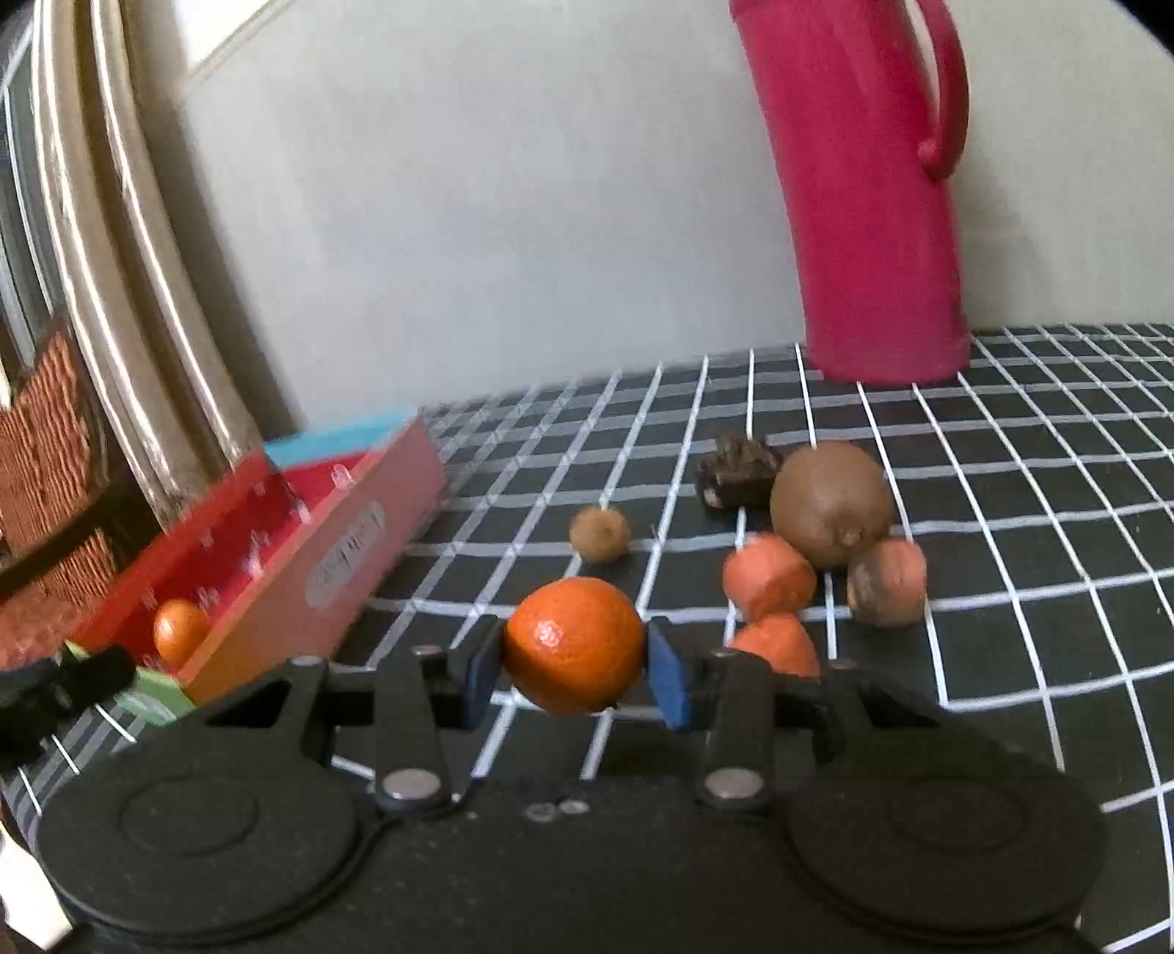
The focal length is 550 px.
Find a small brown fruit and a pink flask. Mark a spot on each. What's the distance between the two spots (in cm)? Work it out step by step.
Small brown fruit: at (600, 534), depth ≈ 24.8 cm
Pink flask: at (866, 184), depth ≈ 25.9 cm
Difference across the image ≈ 26.8 cm
Depth difference = 25.9 - 24.8 = 1.1 cm
Total distance = √(difference across the image² + depth difference²) = √(26.8² + 1.1²) = 26.8 cm
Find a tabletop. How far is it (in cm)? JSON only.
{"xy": [1028, 588], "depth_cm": 15.8}
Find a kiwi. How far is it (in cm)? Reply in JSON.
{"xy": [833, 503], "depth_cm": 18.5}
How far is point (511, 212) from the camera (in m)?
0.456
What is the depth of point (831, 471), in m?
0.192
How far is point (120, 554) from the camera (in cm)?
65.2
